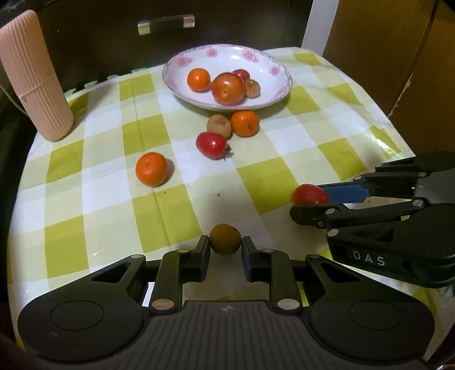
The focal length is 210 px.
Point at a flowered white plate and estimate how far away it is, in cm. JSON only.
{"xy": [272, 85], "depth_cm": 28.8}
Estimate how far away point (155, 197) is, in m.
0.202
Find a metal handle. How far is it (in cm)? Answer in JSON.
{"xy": [166, 24], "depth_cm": 24.8}
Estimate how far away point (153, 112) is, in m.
0.262
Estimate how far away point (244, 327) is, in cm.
5.1
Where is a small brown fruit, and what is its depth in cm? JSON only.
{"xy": [225, 238], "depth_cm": 14.7}
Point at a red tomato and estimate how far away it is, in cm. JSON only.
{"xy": [212, 145], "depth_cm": 21.5}
